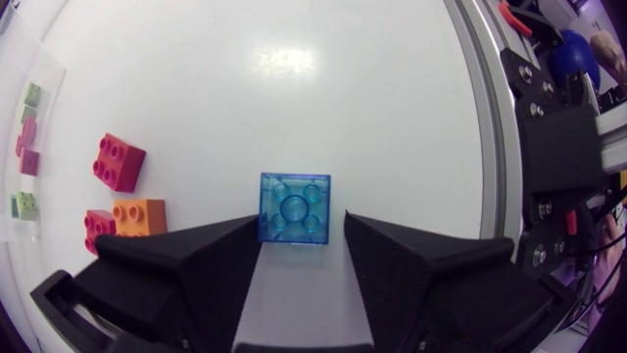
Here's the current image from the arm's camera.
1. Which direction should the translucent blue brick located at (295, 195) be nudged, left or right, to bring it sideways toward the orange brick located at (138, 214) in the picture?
left
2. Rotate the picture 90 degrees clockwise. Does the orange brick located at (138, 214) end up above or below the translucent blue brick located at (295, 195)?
above
